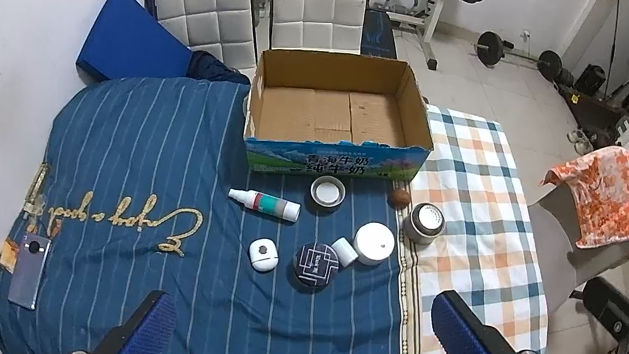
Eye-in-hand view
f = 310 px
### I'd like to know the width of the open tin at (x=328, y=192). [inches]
2.5 in.

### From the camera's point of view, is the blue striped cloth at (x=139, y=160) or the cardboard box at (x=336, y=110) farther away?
The cardboard box.

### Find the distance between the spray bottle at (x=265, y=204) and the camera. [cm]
53.9 cm.

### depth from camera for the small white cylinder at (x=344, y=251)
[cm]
50.7 cm.

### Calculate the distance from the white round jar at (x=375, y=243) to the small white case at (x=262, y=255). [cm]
18.9 cm.

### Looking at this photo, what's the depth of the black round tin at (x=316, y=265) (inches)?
19.5 in.

